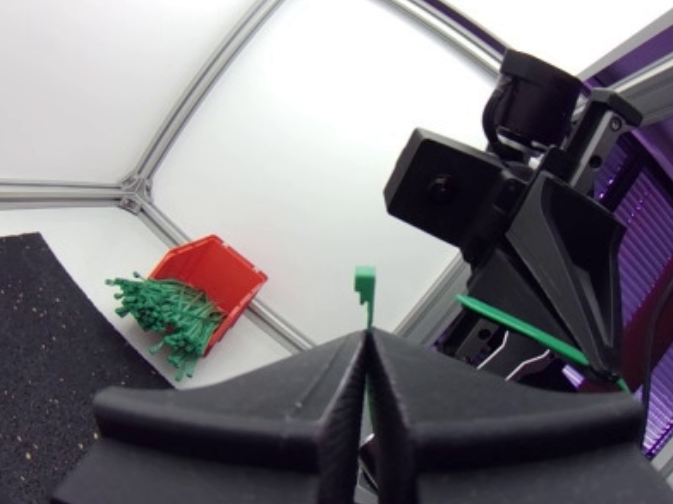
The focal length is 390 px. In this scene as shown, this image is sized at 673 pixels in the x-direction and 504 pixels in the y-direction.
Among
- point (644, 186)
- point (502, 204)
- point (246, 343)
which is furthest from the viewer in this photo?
point (644, 186)

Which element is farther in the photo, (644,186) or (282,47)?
(644,186)

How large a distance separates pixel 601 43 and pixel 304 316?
2.611ft

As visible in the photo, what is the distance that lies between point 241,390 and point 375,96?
2.671ft

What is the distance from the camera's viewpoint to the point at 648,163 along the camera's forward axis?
203.7cm

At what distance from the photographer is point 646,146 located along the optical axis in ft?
6.531

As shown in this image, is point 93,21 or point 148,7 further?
point 148,7

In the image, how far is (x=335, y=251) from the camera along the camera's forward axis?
83.5 centimetres

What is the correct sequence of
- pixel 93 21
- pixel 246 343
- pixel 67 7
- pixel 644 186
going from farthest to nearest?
pixel 644 186 > pixel 246 343 > pixel 93 21 > pixel 67 7

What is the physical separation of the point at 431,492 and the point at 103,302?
62.2cm

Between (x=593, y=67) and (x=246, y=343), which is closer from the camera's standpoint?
(x=593, y=67)

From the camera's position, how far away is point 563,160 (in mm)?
148

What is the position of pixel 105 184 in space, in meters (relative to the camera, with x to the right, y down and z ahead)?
(-0.537, -0.148, 0.779)

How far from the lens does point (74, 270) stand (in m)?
0.536

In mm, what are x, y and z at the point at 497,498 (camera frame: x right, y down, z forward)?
(17, 27, 34)

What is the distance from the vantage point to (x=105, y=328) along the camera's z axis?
0.479 m

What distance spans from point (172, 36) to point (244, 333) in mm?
624

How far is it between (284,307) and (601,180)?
8.217ft

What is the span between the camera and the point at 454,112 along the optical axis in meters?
0.763

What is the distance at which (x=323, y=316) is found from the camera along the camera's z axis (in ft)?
2.811

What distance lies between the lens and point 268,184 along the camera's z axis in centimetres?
83.9

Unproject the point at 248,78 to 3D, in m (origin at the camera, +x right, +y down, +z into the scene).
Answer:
(-0.209, -0.396, 0.817)

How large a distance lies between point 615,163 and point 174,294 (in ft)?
9.356
